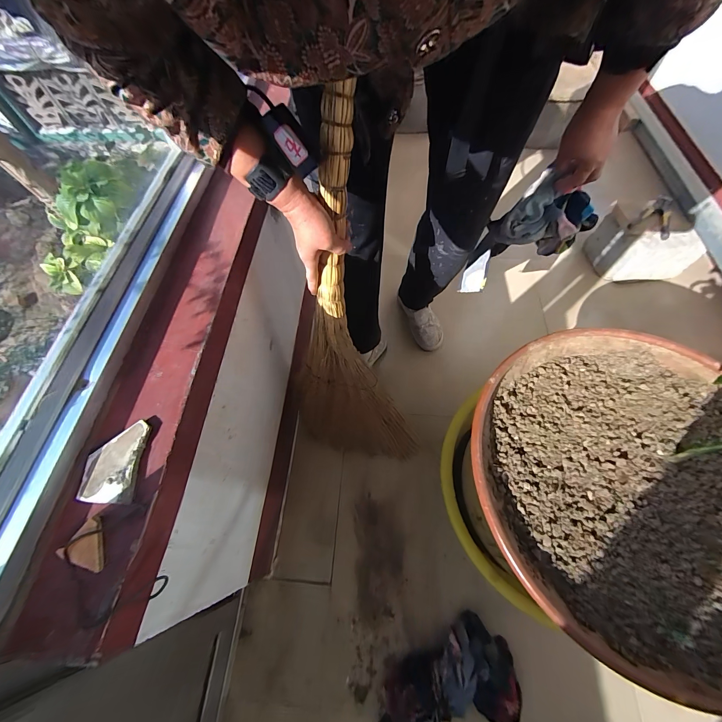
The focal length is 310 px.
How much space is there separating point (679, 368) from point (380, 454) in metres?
0.602

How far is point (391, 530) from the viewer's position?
725mm

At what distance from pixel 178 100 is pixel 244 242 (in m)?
0.216

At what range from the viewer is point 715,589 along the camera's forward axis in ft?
1.269

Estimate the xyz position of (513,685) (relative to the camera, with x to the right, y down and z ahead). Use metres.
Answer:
(0.286, 0.609, 0.582)

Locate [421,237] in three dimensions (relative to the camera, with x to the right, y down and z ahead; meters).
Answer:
(0.133, -0.270, 0.680)

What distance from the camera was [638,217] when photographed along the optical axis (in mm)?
924

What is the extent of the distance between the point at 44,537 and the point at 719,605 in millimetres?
759

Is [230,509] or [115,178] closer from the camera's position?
[230,509]

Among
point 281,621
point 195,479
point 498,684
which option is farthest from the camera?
point 281,621

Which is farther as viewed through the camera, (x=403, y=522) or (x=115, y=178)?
(x=115, y=178)

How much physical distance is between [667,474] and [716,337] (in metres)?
0.884

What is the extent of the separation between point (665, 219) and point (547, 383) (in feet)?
2.642

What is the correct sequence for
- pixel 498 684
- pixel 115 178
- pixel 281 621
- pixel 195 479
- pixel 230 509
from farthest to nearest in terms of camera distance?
pixel 115 178 → pixel 281 621 → pixel 498 684 → pixel 230 509 → pixel 195 479

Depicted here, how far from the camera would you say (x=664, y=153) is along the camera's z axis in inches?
38.65

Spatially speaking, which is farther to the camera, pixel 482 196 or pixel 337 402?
pixel 337 402

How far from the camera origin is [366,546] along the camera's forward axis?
0.716m

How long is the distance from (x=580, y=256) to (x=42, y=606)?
4.801 ft

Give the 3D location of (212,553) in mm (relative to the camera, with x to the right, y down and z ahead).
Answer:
(-211, 274, 442)

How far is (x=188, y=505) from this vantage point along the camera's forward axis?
37.9 cm

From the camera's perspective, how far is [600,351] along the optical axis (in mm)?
547

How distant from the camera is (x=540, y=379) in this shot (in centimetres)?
53.2

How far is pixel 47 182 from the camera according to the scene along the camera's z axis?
63.25 inches
